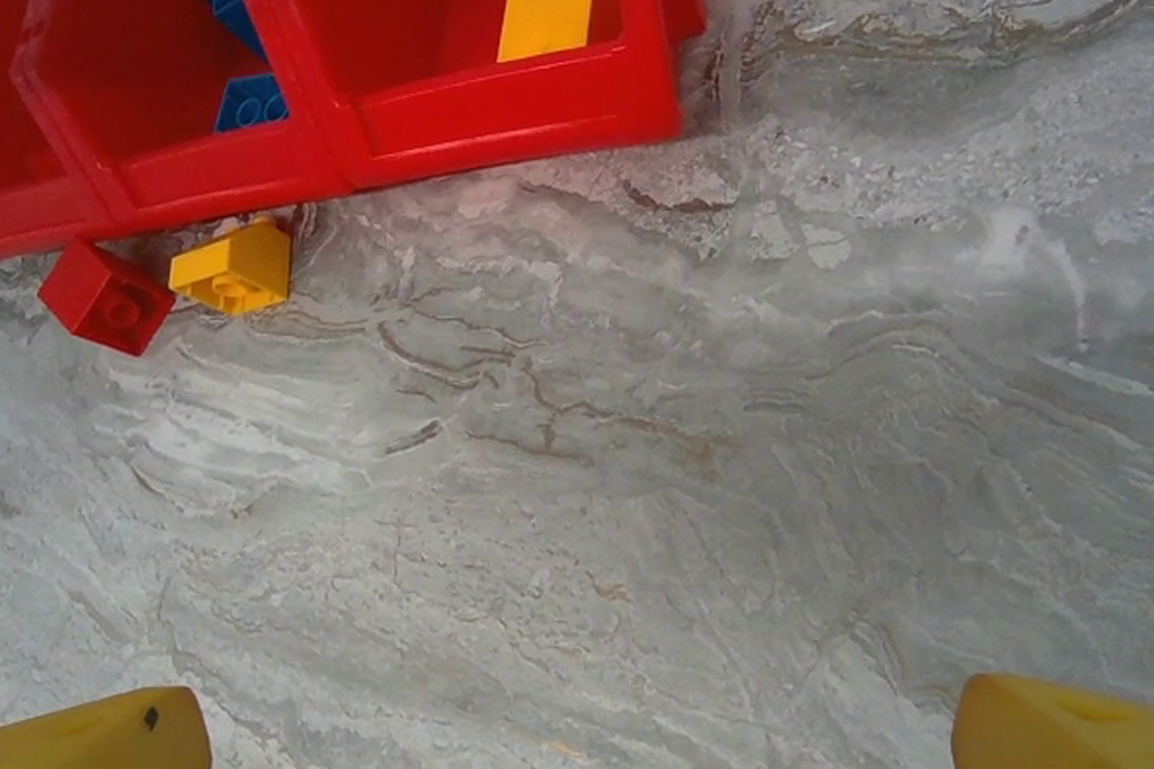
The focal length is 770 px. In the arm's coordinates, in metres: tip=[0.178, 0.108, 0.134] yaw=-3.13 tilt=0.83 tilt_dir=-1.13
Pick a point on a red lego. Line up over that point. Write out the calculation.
Red lego: at (98, 293)
Going straight down, the gripper lands at: (774, 684)
Gap right in the picture ≈ -0.253 m
Gap up in the picture ≈ 0.154 m
Picture right, in the arm's axes = (cos(yaw), sin(yaw)) = (cos(-3.13), sin(-3.13)) = (-1.000, -0.012)
Picture up, in the arm's axes = (-sin(yaw), cos(yaw)) = (0.012, -1.000)
Move = gap right × picture right + gap up × picture up = -0.253 × (-1.000, -0.012) + 0.154 × (0.012, -1.000) = (0.255, -0.151) m
New position = tip + move = (0.178, 0.108) + (0.255, -0.151) = (0.433, -0.043) m
Distance to move = √(0.255² + (-0.151)²) = 0.296 m
Lined up to begin with (within 0.02 m)? 0.296 ≥ 0.02, so no
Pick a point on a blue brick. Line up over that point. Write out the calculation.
Blue brick: at (254, 102)
Going straight down, the gripper lands at: (774, 684)
Gap right in the picture ≈ -0.182 m
Gap up in the picture ≈ 0.226 m
Picture right, in the arm's axes = (cos(yaw), sin(yaw)) = (cos(-3.13), sin(-3.13)) = (-1.000, -0.012)
Picture up, in the arm's axes = (-sin(yaw), cos(yaw)) = (0.012, -1.000)
Move = gap right × picture right + gap up × picture up = -0.182 × (-1.000, -0.012) + 0.226 × (0.012, -1.000) = (0.185, -0.224) m
New position = tip + move = (0.178, 0.108) + (0.185, -0.224) = (0.363, -0.116) m
Distance to move = √(0.185² + (-0.224)²) = 0.291 m
Lined up to begin with (within 0.02 m)? 0.291 ≥ 0.02, so no
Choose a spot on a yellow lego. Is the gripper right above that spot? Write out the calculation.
Yellow lego: at (233, 274)
Going straight down, the gripper lands at: (774, 684)
Gap right in the picture ≈ -0.182 m
Gap up in the picture ≈ 0.148 m
Picture right, in the arm's axes = (cos(yaw), sin(yaw)) = (cos(-3.13), sin(-3.13)) = (-1.000, -0.012)
Picture up, in the arm's axes = (-sin(yaw), cos(yaw)) = (0.012, -1.000)
Move = gap right × picture right + gap up × picture up = -0.182 × (-1.000, -0.012) + 0.148 × (0.012, -1.000) = (0.184, -0.146) m
New position = tip + move = (0.178, 0.108) + (0.184, -0.146) = (0.362, -0.038) m
Distance to move = √(0.184² + (-0.146)²) = 0.235 m
Lined up (within 0.02 m)? 0.235 ≥ 0.02, so no
